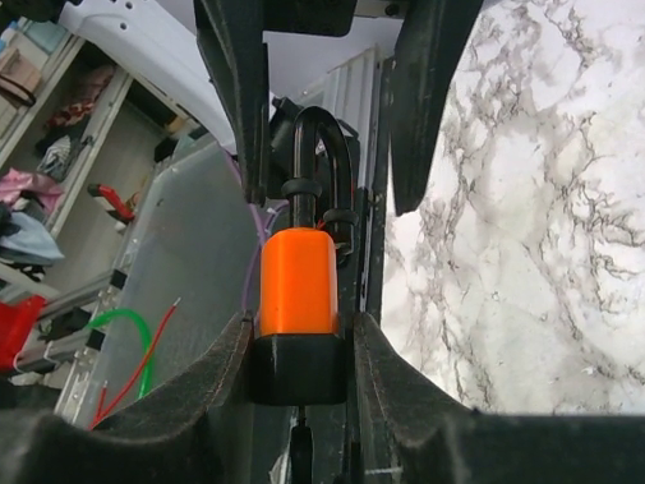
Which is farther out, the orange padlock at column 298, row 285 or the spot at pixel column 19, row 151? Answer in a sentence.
Out of the orange padlock at column 298, row 285 and the spot at pixel column 19, row 151, the one further from the camera is the spot at pixel column 19, row 151.
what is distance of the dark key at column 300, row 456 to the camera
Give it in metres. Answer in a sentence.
Seen from the camera, the dark key at column 300, row 456 lies at a depth of 0.118 m.
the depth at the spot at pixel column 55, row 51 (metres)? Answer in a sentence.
The spot at pixel column 55, row 51 sits 2.378 m from the camera.
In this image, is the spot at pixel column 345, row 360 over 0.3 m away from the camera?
no
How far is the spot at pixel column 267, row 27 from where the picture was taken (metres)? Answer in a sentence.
From the viewpoint of this photo, the spot at pixel column 267, row 27 is 0.200 m away.
